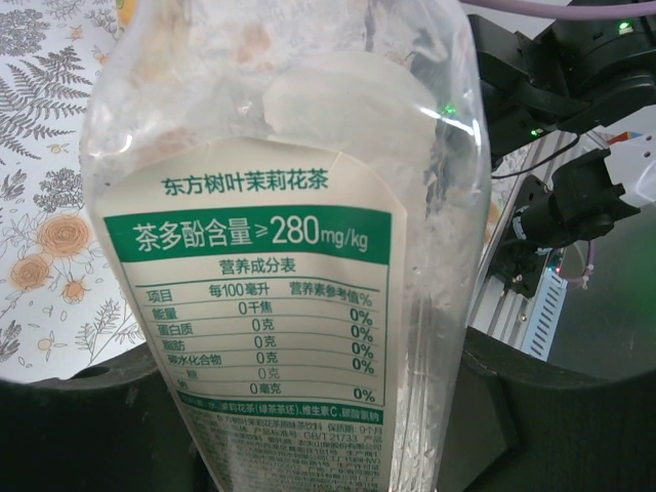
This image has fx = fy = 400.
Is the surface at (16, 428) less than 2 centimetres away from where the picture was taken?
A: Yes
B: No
B: No
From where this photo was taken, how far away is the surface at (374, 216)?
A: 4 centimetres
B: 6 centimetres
B: 6 centimetres
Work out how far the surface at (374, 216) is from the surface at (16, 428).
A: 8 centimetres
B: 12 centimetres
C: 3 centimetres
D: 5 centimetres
D: 5 centimetres
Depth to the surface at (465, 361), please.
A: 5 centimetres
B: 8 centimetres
B: 8 centimetres
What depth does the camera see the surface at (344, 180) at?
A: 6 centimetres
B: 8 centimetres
A: 6 centimetres
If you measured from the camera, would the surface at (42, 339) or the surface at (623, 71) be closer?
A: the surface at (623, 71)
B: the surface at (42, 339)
A: the surface at (623, 71)
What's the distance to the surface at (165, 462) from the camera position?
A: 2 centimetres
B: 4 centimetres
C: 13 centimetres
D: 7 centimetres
D: 7 centimetres
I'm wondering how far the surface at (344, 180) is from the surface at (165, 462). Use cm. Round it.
6 centimetres
